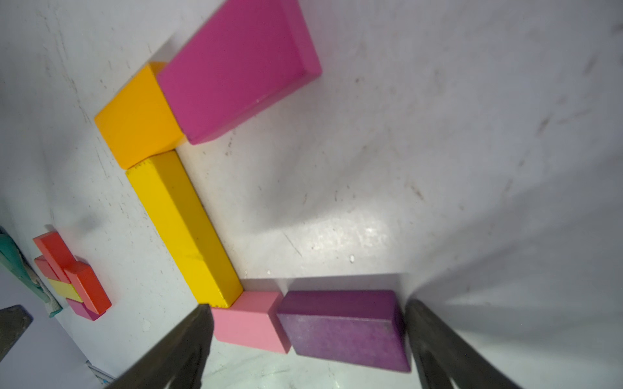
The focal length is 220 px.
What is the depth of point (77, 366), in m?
0.568
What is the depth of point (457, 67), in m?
0.061
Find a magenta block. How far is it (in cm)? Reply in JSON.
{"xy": [247, 60], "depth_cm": 6.9}
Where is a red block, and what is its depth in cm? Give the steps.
Pixel: (85, 281)
Edge pixels: (74, 263), (103, 313)
Apparent size = √((103 - 74)² + (313 - 263)²) = 58 px
True size ≈ 6.6 cm
Distance from the camera = focal length × true size / apparent size = 220 × 6.6 / 58 = 25.0 cm
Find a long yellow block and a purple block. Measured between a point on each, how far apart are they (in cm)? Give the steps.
Long yellow block: pixel (158, 179), depth ≈ 11.1 cm
Purple block: pixel (345, 326), depth ≈ 9.7 cm
Difference across the image ≈ 11.1 cm
Depth difference = 11.1 - 9.7 = 1.4 cm
Straight-line distance = √(difference across the image² + depth difference²) = √(11.1² + 1.4²) = 11.2 cm
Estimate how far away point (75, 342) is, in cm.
51.9
